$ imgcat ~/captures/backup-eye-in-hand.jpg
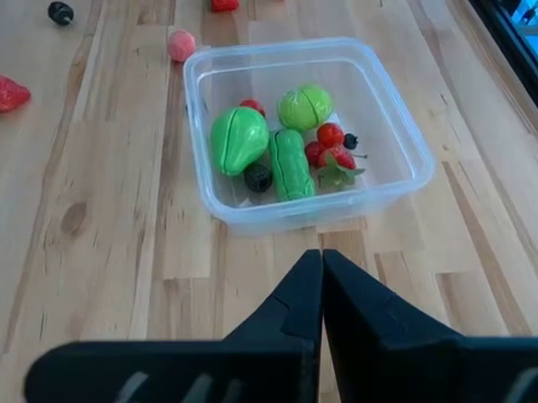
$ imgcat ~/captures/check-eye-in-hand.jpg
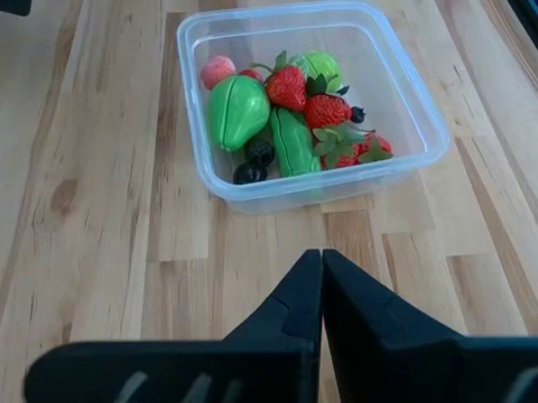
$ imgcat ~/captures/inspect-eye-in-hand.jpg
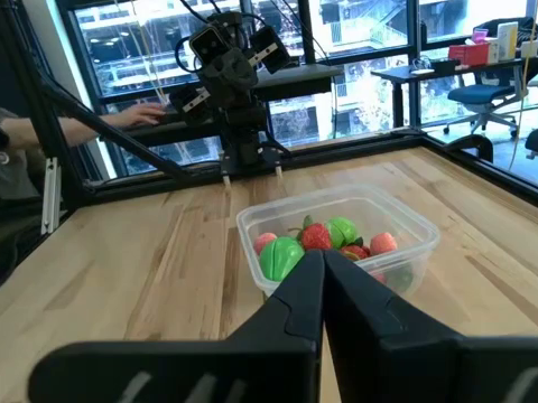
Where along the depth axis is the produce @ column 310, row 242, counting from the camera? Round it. 38 cm
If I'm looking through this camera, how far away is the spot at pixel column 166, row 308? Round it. 40 cm
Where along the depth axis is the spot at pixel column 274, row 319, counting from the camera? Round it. 6 cm
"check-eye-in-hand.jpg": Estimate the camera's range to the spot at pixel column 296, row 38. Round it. 32 cm
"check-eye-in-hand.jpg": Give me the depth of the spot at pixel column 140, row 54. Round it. 36 cm
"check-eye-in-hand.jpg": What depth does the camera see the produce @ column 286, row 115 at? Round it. 30 cm
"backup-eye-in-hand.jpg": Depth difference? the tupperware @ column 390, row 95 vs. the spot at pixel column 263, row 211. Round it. 6 cm
